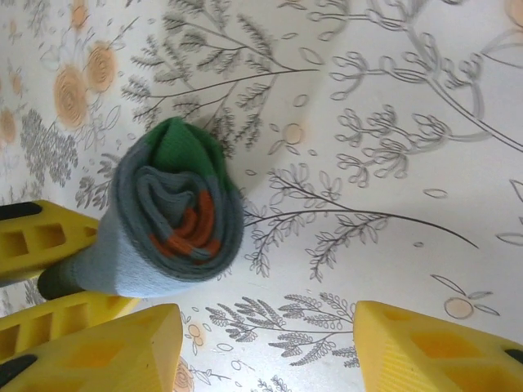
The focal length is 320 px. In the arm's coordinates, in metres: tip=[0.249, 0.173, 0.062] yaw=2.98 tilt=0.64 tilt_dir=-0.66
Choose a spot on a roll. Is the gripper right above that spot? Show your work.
Roll: at (176, 212)
Spot straight below the gripper: (332, 264)
Gap right in the picture ≈ -0.052 m
Gap up in the picture ≈ 0.024 m
Picture right, in the arm's axes = (cos(yaw), sin(yaw)) = (cos(2.98), sin(2.98)) = (-0.987, 0.161)
Picture up, in the arm's axes = (-sin(yaw), cos(yaw)) = (-0.161, -0.987)
Move = gap right × picture right + gap up × picture up = -0.052 × (-0.987, 0.161) + 0.024 × (-0.161, -0.987) = (0.047, -0.032) m
Target = tip + move = (0.249, 0.173) + (0.047, -0.032) = (0.296, 0.141) m
Distance to move = √(0.047² + (-0.032)²) = 0.057 m
Lined up (within 0.02 m)? 0.057 ≥ 0.02, so no
